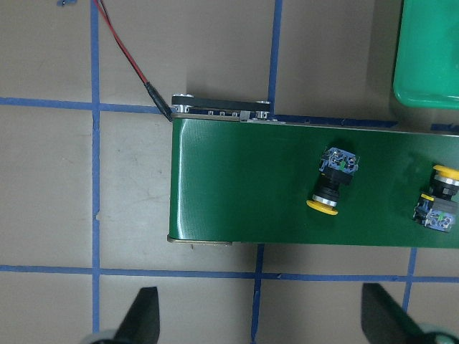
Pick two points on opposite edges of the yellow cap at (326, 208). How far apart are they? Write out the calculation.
Actual span ≈ 3.8 cm
Edge pixels: (306, 202), (337, 212)
Apparent span = sqrt((337 - 306)^2 + (212 - 202)^2) = 33 px
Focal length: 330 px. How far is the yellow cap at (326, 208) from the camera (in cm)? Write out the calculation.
Distance = focal length * actual span / apparent span = 330 * 3.8 / 33 = 38.0 cm
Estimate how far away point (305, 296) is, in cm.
51.5
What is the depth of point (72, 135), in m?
0.453
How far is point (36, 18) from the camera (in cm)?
42.6
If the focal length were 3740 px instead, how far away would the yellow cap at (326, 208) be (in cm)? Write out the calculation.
Distance = focal length * actual span / apparent span = 3740 * 3.8 / 33 = 430.7 cm
